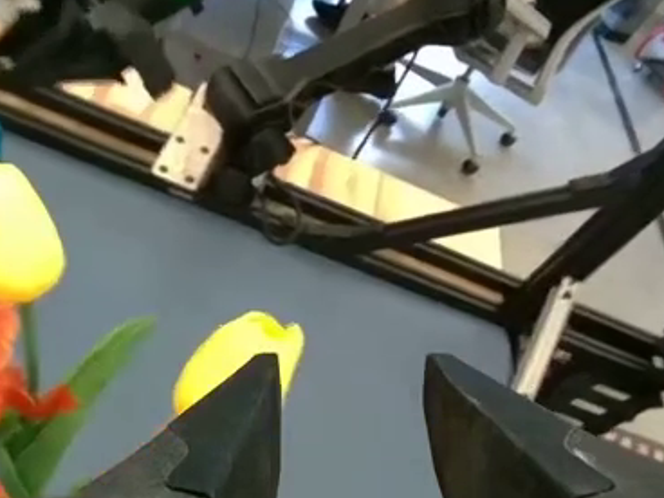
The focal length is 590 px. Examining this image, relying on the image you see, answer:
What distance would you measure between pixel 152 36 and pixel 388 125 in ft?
7.201

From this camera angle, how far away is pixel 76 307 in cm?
50.5

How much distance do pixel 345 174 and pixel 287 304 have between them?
235mm

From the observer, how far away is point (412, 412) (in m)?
0.579

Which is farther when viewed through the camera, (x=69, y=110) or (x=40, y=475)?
(x=69, y=110)

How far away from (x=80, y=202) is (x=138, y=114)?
0.489 feet

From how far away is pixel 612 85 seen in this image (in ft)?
12.656

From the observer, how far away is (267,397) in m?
0.085

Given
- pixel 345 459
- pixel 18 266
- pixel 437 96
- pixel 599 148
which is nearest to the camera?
pixel 18 266

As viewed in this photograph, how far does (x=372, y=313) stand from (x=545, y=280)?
194 mm

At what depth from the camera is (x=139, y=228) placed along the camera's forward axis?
589mm

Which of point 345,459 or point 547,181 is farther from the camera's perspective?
point 547,181

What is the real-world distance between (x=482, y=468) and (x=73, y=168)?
2.004ft

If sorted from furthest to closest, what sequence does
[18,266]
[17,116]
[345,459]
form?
1. [17,116]
2. [345,459]
3. [18,266]

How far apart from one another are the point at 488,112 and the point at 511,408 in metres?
2.831

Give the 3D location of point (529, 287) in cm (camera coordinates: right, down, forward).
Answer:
(22.3, 4.5, 67.3)

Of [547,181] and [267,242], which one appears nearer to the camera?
[267,242]

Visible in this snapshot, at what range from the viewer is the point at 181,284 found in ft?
1.855

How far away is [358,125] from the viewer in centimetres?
239.0

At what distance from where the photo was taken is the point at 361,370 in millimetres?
587

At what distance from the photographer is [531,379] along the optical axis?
2.107 feet

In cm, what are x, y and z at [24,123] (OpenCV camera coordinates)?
(-32.0, -13.0, 59.6)

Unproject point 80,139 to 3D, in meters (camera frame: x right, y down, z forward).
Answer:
(-0.268, -0.116, 0.612)
